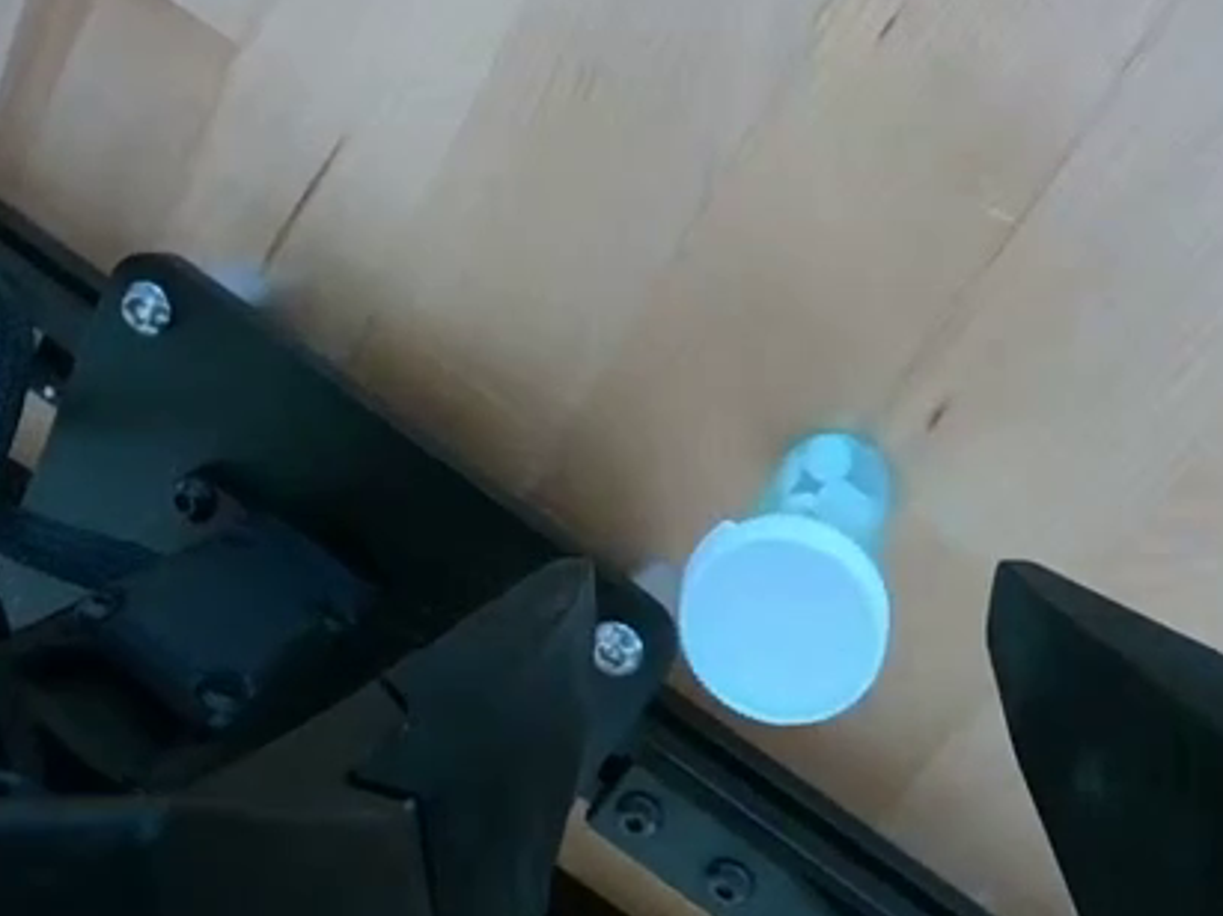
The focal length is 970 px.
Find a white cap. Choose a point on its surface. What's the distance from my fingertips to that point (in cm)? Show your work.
Where the fingertips would meet: at (792, 599), depth ≈ 11.0 cm
White cap: at (784, 587), depth ≈ 12.2 cm
Forward = object depth - fingertip depth = 12.2 - 11.0 = 1.2 cm
Right of the fingertips ≈ 0.0 cm
Down from the fingertips ≈ 0.1 cm
Total distance = √(forward² + right² + down²) = √(1.2² + 0.0² + 0.1²) = 1.2 cm
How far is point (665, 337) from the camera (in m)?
0.178
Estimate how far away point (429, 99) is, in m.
0.178
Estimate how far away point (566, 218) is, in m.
0.177
